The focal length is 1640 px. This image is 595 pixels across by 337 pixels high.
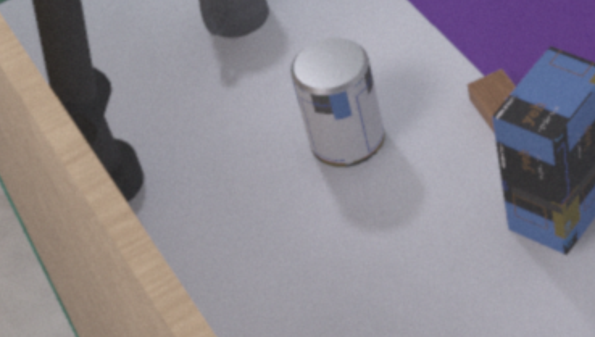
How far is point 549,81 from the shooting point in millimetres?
1393

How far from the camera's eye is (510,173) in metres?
1.423

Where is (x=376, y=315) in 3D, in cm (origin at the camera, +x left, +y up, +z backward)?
(-7.0, -13.1, -145.7)

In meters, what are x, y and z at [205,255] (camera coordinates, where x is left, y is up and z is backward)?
(0.086, -0.082, -1.540)

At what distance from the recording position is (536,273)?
145.4 cm

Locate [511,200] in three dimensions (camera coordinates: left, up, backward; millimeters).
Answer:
(-191, -29, -1452)

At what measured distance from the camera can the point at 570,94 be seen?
54.26 inches

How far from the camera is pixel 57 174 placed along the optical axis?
117.7cm

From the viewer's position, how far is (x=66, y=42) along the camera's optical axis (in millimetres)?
1449

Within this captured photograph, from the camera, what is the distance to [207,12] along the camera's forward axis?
1661mm

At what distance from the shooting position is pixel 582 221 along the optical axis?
1.460 metres

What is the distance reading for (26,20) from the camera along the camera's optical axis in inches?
71.36
